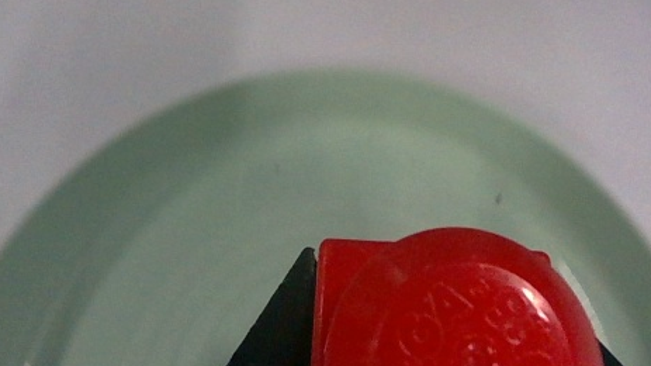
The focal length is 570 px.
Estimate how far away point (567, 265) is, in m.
0.17
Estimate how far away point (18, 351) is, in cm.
14.2
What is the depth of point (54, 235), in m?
0.15
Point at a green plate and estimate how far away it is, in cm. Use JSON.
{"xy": [177, 241], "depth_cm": 16.5}
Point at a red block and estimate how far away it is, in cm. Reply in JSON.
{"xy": [459, 352], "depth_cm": 6.2}
